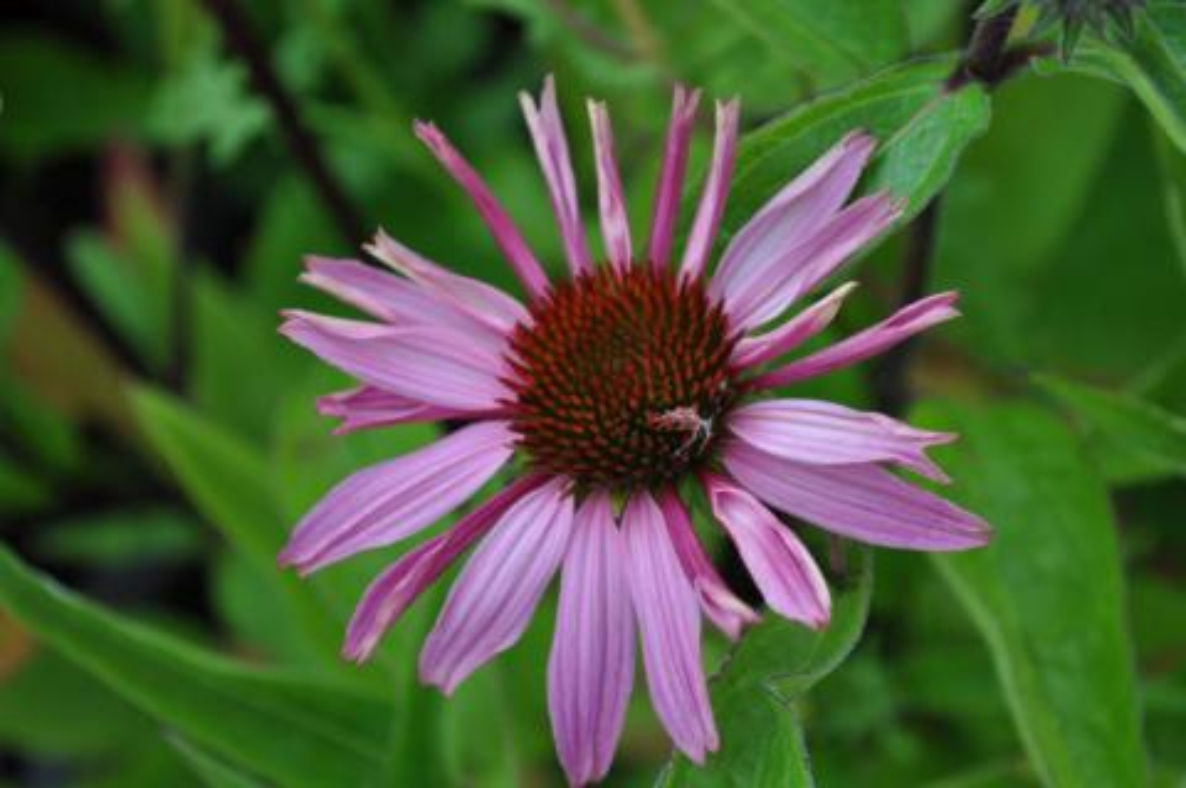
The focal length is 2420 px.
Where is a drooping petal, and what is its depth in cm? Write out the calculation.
Pixel: (668, 628)
Opposite edges: (638, 492), (698, 762)
Span in the image = sqrt((698 - 638)**2 + (762 - 492)**2) = 277 px
Actual span ~ 3.3 cm
Distance from the camera = focal length * actual span / span in the image = 2420 * 3.3 / 277 = 28.8 cm
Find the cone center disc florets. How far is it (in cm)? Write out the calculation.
Pixel: (621, 379)
Opposite edges: (532, 460), (710, 302)
Span in the image = sqrt((710 - 532)**2 + (460 - 302)**2) = 238 px
Actual span ~ 3.1 cm
Distance from the camera = focal length * actual span / span in the image = 2420 * 3.1 / 238 = 31.5 cm
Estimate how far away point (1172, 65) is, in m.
0.302
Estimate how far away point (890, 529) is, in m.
0.288
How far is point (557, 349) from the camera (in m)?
0.326
